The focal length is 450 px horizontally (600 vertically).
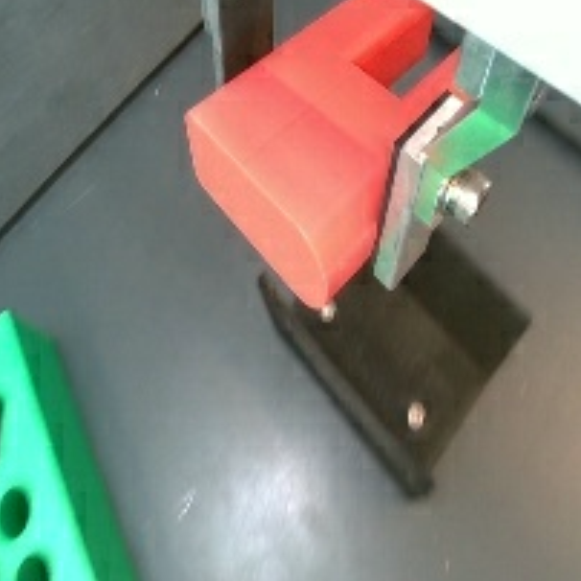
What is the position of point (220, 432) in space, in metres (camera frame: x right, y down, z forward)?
(-0.047, 0.072, 0.306)

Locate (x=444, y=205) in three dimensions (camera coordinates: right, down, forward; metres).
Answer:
(0.039, -0.016, 0.114)

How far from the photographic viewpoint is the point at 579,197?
321 mm

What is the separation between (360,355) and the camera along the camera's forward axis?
0.990 feet

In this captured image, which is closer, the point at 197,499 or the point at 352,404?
the point at 352,404

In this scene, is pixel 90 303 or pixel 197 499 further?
pixel 90 303

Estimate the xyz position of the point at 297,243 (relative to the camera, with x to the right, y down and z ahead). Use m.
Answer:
(0.002, -0.010, 0.128)

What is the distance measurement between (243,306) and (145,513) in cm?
12.2

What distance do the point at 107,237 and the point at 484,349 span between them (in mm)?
284

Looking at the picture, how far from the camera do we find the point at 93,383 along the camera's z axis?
32.5 cm

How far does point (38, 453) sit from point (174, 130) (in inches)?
8.37

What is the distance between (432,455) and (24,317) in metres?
0.31

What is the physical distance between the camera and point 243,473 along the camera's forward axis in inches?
11.71

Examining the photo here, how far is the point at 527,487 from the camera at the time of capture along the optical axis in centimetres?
27.6

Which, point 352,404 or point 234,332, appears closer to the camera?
point 352,404

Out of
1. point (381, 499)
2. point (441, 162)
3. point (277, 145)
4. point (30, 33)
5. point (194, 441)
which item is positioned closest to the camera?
point (441, 162)

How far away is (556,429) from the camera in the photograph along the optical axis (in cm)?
28.2

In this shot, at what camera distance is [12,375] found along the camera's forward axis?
0.28m

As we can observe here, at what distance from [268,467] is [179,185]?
0.18 metres

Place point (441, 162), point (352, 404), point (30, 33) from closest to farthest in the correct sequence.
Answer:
point (441, 162), point (352, 404), point (30, 33)

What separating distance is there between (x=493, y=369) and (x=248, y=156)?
0.21 meters

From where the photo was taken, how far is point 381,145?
0.451ft

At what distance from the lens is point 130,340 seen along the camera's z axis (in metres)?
0.33
